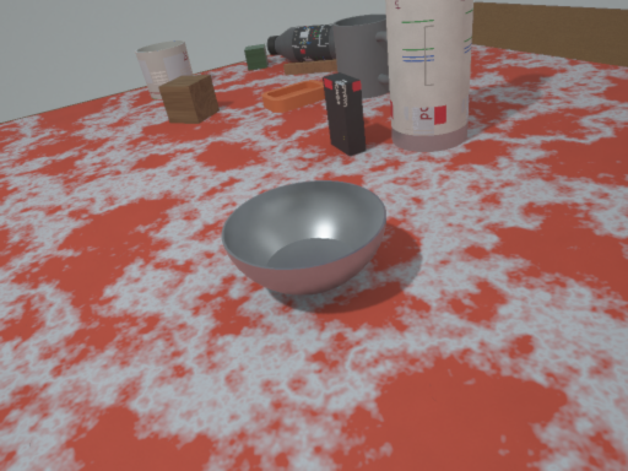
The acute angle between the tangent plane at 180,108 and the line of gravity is 0 degrees.
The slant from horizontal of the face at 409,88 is 90 degrees.
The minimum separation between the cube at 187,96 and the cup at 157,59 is 86 mm.
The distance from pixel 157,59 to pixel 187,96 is 149 mm.
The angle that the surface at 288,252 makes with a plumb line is 89 degrees.
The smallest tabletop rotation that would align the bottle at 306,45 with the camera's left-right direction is 25 degrees.
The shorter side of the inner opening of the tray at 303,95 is 36 mm.
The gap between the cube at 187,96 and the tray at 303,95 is 58 mm.
